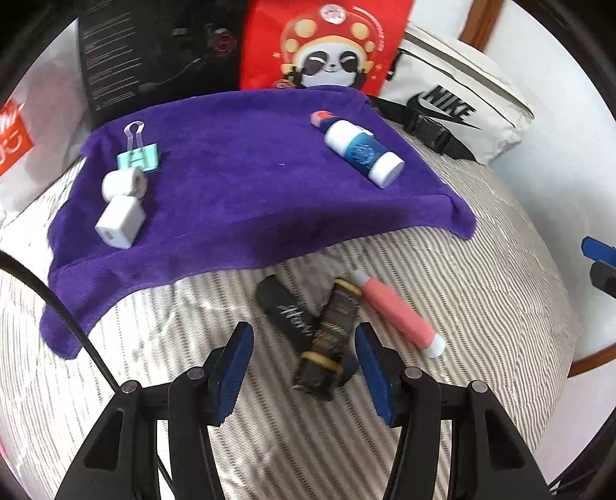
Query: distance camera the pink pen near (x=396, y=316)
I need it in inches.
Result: 5.9 in
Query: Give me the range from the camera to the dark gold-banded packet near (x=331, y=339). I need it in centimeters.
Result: 12.4 cm
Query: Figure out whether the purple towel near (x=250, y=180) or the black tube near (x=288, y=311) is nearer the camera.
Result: The black tube
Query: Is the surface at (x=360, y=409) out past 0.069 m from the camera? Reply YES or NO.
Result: YES
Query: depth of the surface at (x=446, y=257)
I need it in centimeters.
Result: 19.8 cm
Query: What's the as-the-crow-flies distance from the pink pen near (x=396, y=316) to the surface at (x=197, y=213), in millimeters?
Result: 164 mm
